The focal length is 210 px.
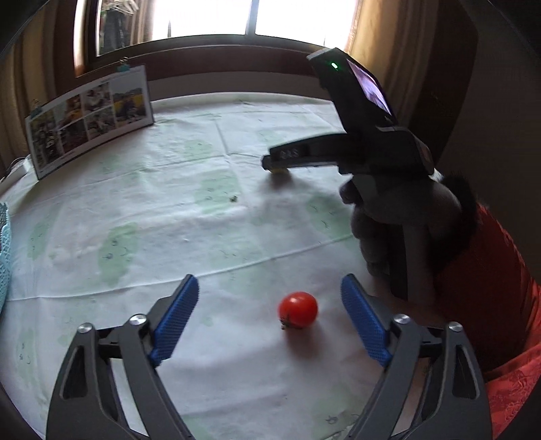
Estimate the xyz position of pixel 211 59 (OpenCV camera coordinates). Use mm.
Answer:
(-212, -605, 578)

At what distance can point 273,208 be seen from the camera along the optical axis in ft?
0.702

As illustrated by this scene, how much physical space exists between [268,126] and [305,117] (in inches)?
5.03

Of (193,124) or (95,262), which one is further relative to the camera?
(193,124)

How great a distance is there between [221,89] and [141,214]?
2.283 feet

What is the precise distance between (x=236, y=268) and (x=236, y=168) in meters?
0.143

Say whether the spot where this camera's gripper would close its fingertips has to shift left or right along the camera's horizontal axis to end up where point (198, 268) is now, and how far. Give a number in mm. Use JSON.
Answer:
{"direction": "left", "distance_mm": 56}

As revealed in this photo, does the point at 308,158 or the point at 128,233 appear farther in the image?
the point at 128,233

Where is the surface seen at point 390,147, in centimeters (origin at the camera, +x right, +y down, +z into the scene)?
(7.3, -4.4, 10.4)

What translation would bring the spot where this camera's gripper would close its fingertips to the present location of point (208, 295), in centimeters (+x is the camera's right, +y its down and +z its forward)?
(-4.5, 2.1, 1.3)

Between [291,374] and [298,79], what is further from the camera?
[298,79]

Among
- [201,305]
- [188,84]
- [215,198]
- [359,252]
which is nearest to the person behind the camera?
[201,305]

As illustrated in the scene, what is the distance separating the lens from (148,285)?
140mm

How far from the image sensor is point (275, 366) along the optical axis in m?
0.115

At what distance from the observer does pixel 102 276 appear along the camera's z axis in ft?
0.440

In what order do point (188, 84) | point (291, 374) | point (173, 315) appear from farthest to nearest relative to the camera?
point (188, 84) → point (291, 374) → point (173, 315)

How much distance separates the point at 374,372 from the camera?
110 millimetres

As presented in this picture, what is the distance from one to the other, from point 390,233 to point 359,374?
10.9 cm

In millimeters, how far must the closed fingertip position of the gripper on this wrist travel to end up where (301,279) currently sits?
44

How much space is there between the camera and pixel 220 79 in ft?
2.104

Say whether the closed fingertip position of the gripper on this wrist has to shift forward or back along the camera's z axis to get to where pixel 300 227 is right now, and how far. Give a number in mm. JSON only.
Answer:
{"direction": "forward", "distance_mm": 70}

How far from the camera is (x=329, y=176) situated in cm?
26.7

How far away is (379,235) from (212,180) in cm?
18.8

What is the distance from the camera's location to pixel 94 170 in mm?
235

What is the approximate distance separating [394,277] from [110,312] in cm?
22.9

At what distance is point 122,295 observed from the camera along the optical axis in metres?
0.129

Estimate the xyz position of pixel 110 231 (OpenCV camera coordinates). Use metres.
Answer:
(-0.161, 0.010, 0.166)
